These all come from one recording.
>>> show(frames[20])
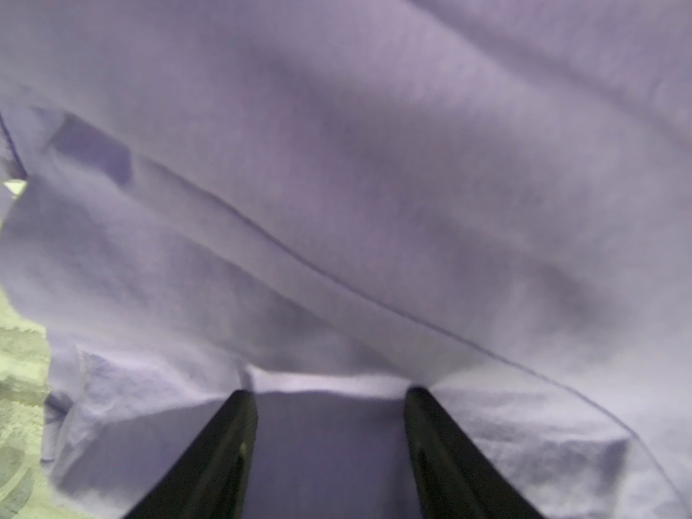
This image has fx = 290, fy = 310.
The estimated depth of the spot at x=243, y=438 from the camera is 8.8cm.
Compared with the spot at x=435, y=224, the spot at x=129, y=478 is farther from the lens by 3.1cm.
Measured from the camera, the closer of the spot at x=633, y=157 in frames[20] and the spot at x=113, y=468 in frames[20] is the spot at x=633, y=157 in frames[20].
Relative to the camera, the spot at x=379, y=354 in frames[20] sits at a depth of 9.8cm.
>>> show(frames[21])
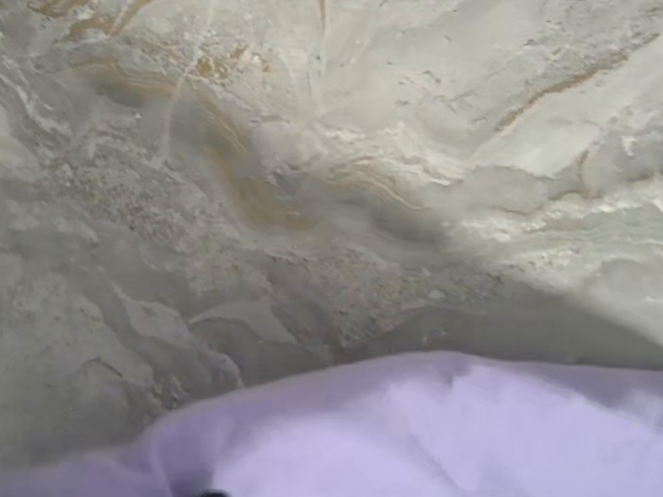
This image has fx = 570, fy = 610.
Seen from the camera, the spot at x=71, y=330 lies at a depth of 18.1cm.
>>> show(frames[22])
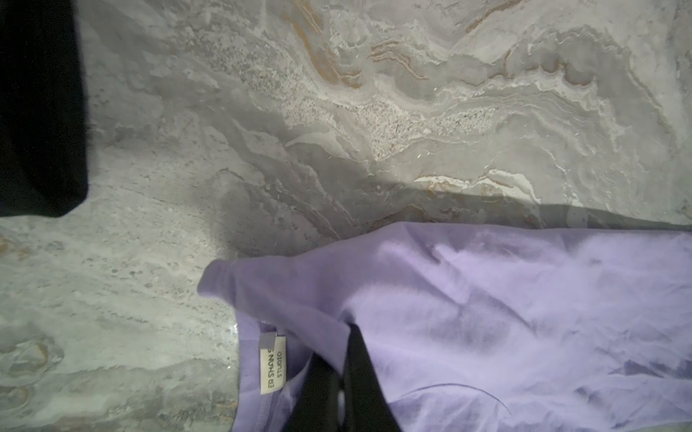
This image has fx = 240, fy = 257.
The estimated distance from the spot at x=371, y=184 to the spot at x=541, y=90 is 13.6cm.
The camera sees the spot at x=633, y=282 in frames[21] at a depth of 25.0cm.
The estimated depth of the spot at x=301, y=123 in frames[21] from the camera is 20.4cm.
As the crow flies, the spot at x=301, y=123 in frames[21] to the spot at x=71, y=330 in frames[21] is 10.6cm.
